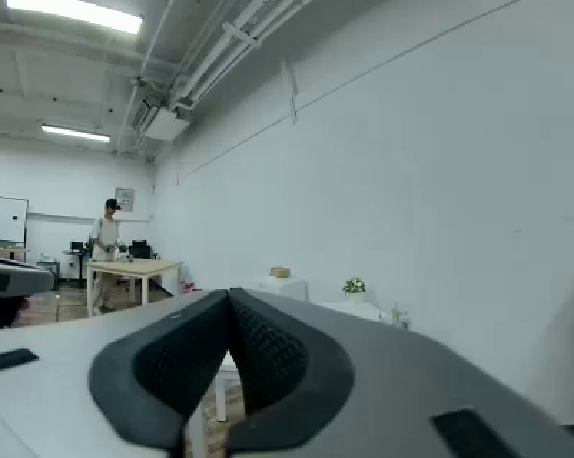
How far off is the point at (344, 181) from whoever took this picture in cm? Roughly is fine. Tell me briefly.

144 centimeters.

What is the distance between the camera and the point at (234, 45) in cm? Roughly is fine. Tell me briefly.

The camera is 150 centimeters from the point at (234, 45).

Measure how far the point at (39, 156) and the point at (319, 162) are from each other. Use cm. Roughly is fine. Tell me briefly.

I'd say 552 centimeters.

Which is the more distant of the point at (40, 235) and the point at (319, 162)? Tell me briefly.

The point at (40, 235), I'd say.

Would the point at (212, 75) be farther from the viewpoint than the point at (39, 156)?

no

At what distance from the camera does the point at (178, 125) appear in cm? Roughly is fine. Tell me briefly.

That's 272 centimeters.

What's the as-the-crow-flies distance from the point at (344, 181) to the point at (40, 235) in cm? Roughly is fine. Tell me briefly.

The distance is about 551 centimeters.

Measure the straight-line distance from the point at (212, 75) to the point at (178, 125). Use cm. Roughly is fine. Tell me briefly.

Roughly 132 centimeters.

